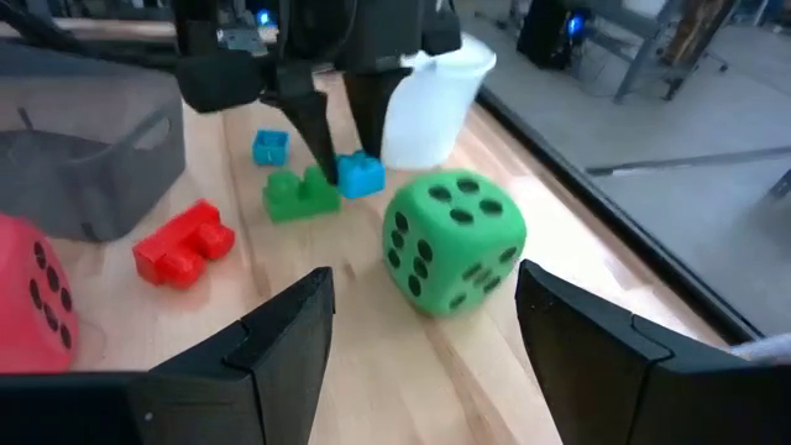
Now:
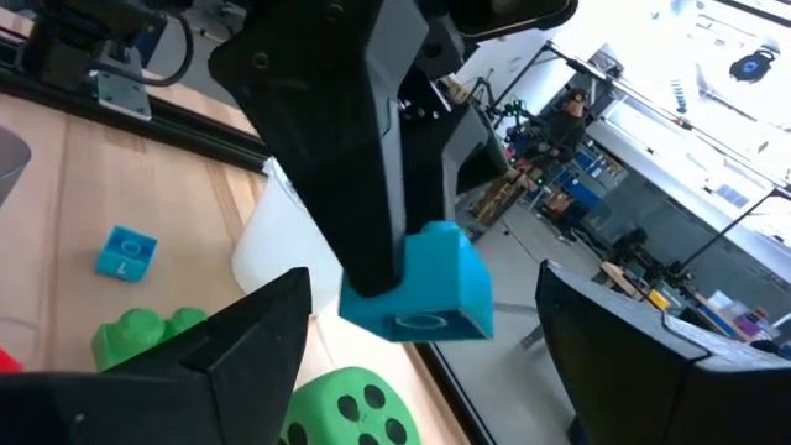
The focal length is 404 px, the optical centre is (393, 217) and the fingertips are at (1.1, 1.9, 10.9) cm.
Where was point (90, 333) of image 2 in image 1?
[260, 197]
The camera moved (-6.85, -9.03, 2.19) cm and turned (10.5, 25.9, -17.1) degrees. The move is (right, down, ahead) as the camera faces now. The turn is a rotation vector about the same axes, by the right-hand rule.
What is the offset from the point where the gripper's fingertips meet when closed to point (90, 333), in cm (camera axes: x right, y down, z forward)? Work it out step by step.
In image 1: (260, 197)
Lens distortion: small
With the camera's turn undone = (260, 197) rotated by (-10.5, -25.9, 17.1) degrees = (10, 193)
Shift in y = 193 − 333 = -140 px
Pixels from centre = 193 − 217 = -24 px
Depth = (focal length × move down − pixels from centre × move ahead) ÷ shift = (404 × (-9.03) − (-24) × 2.19) ÷ (-140) = (-3648.12 − (-52.56)) ÷ (-140) = -3595.56 ÷ (-140) = 25.7 cm
Right of the camera ≈ -19.6 cm
Down from the camera ≈ 7.5 cm
From the fingertips = (right, down, depth) − fingertips = (-19.6, 7.5, 25.7) − (1.1, 1.9, 10.9) = (-20.7, 5.6, 14.8) cm
Between the fingers? no
